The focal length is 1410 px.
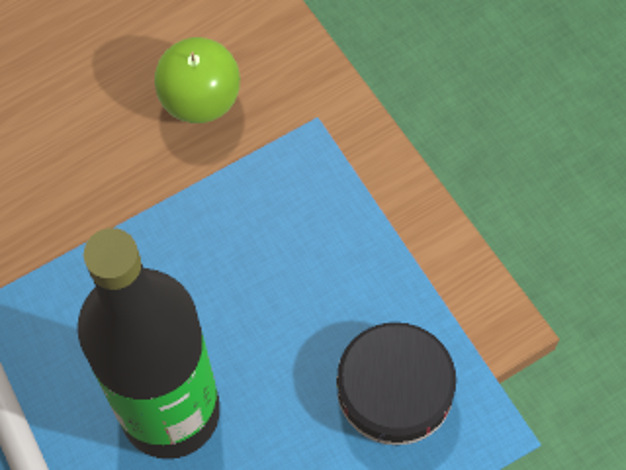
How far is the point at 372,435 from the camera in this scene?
1.016m

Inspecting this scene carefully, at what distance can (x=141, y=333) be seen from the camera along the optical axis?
2.718ft

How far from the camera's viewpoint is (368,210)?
1.104 m

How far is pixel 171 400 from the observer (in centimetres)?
90.4

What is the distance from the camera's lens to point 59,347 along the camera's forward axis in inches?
41.83

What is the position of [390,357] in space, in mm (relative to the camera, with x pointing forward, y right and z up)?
(1019, 55, -88)

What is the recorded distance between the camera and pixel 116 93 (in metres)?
1.152

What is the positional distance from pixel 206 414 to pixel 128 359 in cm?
15.6

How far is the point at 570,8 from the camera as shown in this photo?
219.2 cm

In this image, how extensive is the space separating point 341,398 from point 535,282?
1044 mm

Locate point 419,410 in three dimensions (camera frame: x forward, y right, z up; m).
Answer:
(1.003, 0.075, -0.124)

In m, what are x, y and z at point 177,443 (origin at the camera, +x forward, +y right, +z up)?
(0.993, -0.096, -0.148)

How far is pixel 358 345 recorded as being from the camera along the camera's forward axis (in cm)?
102.3

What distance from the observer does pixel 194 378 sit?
907 millimetres
